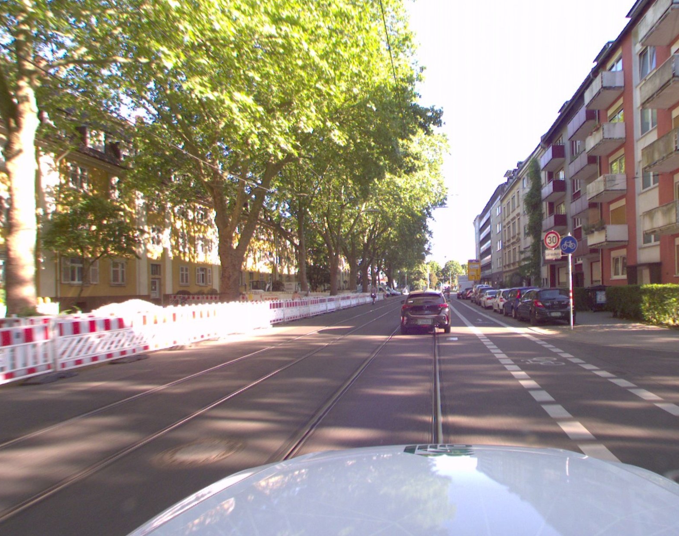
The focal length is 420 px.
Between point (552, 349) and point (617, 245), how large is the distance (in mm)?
15830

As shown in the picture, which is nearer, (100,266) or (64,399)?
(64,399)

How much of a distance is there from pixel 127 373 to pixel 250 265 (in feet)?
150

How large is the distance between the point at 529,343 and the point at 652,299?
6256 millimetres

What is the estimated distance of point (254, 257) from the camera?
181 ft

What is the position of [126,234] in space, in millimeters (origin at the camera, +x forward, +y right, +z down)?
(28690, -12148, -1930)

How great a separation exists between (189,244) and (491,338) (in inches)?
1391

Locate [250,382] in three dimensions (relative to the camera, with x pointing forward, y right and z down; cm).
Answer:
(743, -139, 190)

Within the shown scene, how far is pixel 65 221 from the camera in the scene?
26927 millimetres

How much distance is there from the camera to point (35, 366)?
8852 mm

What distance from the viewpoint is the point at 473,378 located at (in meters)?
6.52

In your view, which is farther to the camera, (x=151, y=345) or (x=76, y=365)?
(x=151, y=345)

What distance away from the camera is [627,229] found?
767 inches

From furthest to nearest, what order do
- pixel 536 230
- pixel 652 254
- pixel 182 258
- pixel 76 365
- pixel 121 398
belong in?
pixel 182 258 → pixel 536 230 → pixel 652 254 → pixel 76 365 → pixel 121 398

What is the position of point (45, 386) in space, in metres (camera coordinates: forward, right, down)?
(8.21, -4.73, 1.99)

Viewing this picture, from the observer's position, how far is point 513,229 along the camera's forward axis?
171 feet

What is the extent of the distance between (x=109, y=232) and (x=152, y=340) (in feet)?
57.6

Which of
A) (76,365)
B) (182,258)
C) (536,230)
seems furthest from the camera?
(182,258)

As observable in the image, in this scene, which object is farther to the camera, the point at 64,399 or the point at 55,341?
the point at 55,341

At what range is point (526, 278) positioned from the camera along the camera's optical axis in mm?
41055

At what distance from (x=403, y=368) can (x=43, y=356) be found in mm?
6599

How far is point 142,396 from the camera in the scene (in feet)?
22.4

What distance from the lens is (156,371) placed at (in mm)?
8945
